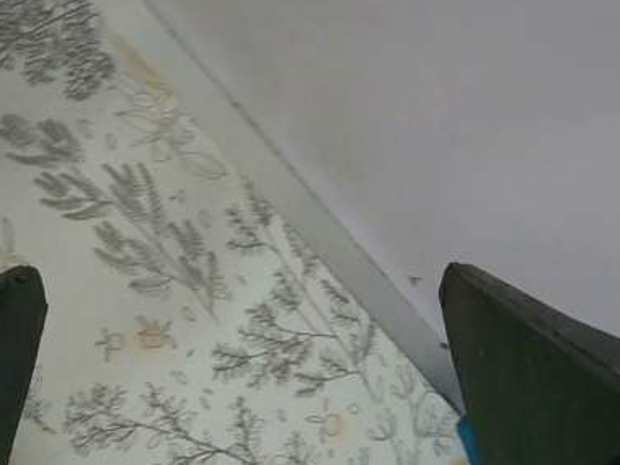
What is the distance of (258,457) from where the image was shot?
285mm

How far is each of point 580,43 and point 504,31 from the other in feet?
0.065

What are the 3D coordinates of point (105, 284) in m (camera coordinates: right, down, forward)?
(-0.073, 0.018, 0.245)

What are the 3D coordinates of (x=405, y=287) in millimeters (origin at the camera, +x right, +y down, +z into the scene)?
(44, 26, 341)

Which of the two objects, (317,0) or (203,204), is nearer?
(317,0)

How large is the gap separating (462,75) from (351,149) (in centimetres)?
7.1

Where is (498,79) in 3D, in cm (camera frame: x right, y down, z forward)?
(5.5, -4.6, 21.2)

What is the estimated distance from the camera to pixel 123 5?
9.92 inches

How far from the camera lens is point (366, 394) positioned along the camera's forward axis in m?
0.323

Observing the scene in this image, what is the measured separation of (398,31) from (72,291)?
0.138 meters

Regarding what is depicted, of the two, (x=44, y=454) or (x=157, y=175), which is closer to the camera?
(x=44, y=454)

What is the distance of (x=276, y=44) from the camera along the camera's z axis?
0.251m

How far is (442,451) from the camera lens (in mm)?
353

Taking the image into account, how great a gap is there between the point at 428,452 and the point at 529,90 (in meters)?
0.201

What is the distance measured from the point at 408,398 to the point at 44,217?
192 mm

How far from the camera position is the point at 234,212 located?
281mm

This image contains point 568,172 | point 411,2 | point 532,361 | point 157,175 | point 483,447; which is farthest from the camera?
point 157,175

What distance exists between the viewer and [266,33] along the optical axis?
24.9cm

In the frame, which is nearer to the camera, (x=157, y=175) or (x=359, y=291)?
(x=157, y=175)

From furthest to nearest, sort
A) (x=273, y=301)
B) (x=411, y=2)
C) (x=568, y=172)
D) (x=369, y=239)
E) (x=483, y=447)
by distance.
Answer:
(x=369, y=239) → (x=273, y=301) → (x=568, y=172) → (x=411, y=2) → (x=483, y=447)

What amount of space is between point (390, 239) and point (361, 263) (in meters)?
0.018

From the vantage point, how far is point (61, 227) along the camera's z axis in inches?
9.28

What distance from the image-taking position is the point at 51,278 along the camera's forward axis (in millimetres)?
233
